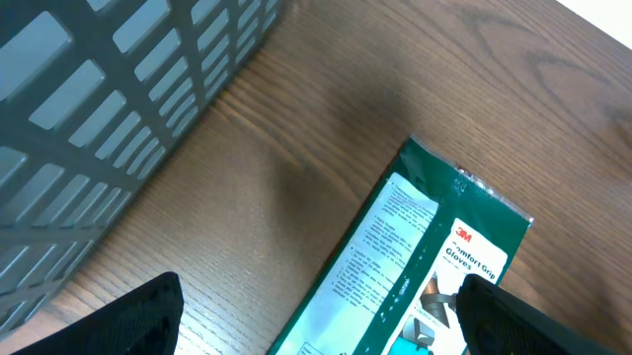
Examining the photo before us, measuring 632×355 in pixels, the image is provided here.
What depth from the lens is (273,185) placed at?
276mm

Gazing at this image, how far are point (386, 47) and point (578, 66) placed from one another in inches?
9.20

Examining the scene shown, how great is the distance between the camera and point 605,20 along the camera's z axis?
381 mm

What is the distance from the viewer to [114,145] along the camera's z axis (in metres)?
0.15

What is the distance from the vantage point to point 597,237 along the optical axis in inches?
12.63

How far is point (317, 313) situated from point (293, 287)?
0.03 m

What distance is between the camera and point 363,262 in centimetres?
26.1

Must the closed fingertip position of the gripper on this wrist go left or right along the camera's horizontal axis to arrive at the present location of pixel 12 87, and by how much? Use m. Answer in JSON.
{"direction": "left", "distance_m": 0.081}

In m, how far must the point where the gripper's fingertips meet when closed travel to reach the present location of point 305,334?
0.17

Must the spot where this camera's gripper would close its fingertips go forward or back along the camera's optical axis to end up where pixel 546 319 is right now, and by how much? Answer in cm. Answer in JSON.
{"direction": "back", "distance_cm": 2.8}

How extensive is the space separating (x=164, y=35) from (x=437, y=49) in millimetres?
291

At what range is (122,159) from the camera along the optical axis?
0.17 m

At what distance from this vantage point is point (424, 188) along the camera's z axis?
291 millimetres

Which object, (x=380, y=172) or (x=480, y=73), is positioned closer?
(x=380, y=172)

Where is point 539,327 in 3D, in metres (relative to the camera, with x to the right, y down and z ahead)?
(0.044, 0.030, 0.063)

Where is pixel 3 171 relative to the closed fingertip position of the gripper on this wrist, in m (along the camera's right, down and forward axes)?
(-0.097, -0.036, 0.004)

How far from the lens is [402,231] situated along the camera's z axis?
0.897ft

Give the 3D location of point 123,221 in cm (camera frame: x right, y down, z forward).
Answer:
(-15.3, 3.4, 25.0)

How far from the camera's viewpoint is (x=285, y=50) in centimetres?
30.7

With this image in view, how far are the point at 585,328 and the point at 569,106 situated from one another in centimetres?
22.8

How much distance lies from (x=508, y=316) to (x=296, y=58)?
11.19 inches

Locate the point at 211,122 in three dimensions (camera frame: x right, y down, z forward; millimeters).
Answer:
(-93, -48, 279)

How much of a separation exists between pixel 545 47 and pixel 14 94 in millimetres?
460

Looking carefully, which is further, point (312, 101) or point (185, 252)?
point (312, 101)

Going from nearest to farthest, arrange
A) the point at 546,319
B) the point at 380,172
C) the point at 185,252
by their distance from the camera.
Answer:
the point at 546,319, the point at 185,252, the point at 380,172

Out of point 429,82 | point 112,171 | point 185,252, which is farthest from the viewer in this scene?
point 429,82

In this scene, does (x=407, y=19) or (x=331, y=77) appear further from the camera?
(x=407, y=19)
